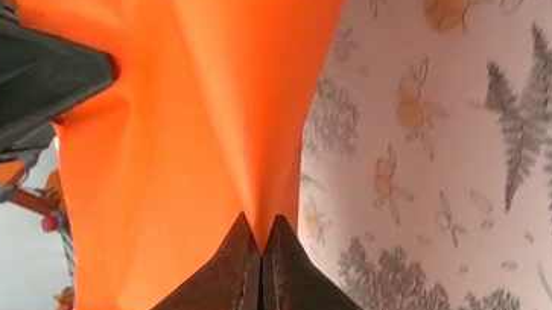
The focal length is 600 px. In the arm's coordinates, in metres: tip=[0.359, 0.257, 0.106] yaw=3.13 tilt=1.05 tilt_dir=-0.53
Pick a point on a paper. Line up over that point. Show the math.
Paper: at (529, 131)
Going straight down, the gripper lands at: (498, 144)
Offset right in the image ≈ 0.010 m
Offset up in the image ≈ 0.008 m
Image right, in the arm's axes = (cos(yaw), sin(yaw)) = (cos(3.13), sin(3.13)) = (-1.000, 0.012)
Image up, in the arm's axes = (-sin(yaw), cos(yaw)) = (-0.012, -1.000)
Move = offset right · image right + offset up · image up = 0.010 · (-1.000, 0.012) + 0.008 · (-0.012, -1.000) = (-0.010, -0.008) m
New position = tip + move = (0.359, 0.257) + (-0.010, -0.008) = (0.349, 0.249) m
Length of the move = √((-0.010)² + (-0.008)²) = 0.013 m
Lined up before moving (within 0.02 m)? 0.013 < 0.02, so yes
